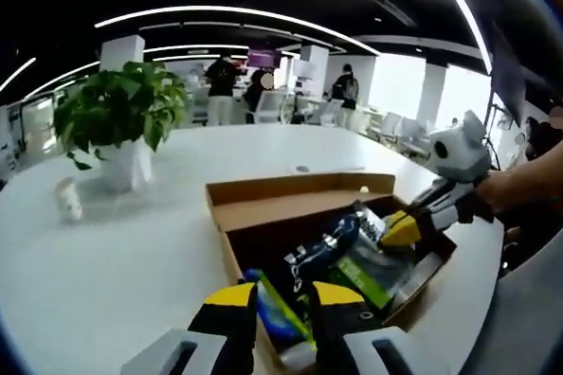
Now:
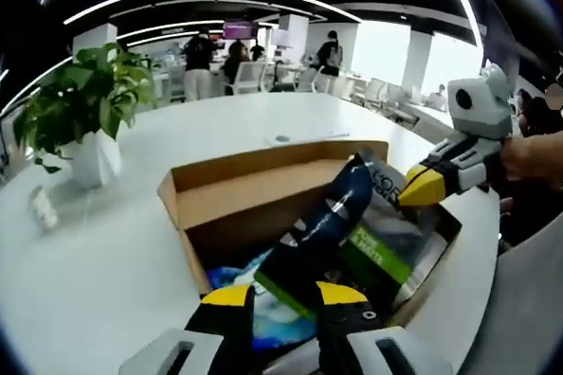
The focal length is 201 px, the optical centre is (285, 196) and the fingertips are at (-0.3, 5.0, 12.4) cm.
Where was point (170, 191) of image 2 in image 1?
[208, 201]
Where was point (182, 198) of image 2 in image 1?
[217, 210]
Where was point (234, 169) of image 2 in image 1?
[261, 191]
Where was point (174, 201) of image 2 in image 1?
[212, 211]
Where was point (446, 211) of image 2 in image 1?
[442, 234]
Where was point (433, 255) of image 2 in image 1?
[426, 271]
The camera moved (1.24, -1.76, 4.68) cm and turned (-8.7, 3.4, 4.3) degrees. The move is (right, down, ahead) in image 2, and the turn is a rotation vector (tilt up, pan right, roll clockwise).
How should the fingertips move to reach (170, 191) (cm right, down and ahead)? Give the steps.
Match in image 1: (208, 201)
Lens distortion: too large to triangulate
Depth ~ 20.8 cm
Right of the camera ~ -13.5 cm
Down from the camera ~ -0.5 cm
From the fingertips = (right, down, depth) - fingertips = (-13.5, -0.5, 20.8) - (-0.3, 5.0, 12.4) = (-13.2, -5.5, 8.4) cm
Between the fingers? no
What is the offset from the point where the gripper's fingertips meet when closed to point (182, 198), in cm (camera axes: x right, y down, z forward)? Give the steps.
Match in image 1: (217, 210)
Lens distortion: too large to triangulate
Depth ~ 24.4 cm
Right of the camera ~ -13.8 cm
Down from the camera ~ 0.3 cm
From the fingertips = (right, down, depth) - fingertips = (-13.8, 0.3, 24.4) - (-0.3, 5.0, 12.4) = (-13.5, -4.7, 12.0) cm
Between the fingers? no
